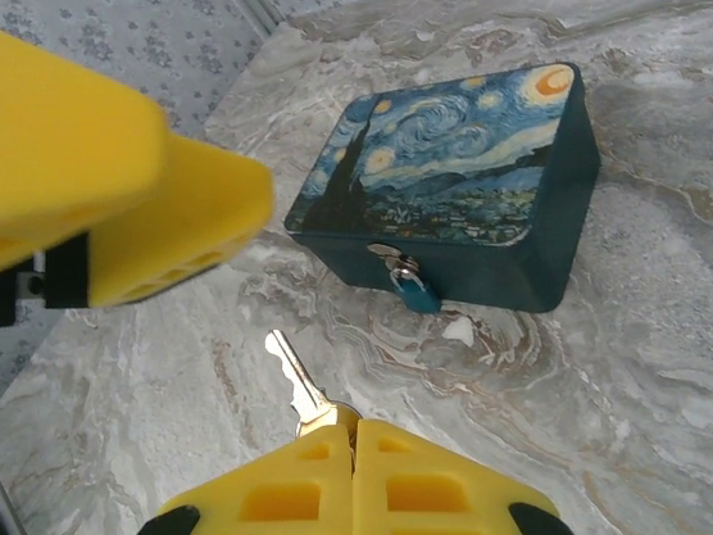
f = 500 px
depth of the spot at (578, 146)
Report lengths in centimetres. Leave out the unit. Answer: 28.7
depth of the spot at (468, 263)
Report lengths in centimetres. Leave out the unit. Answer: 27.0
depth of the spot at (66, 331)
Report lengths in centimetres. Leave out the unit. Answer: 59.8
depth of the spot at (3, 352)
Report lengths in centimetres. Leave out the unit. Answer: 64.1
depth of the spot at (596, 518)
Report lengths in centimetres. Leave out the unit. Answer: 22.7
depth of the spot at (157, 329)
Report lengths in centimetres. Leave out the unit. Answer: 49.6
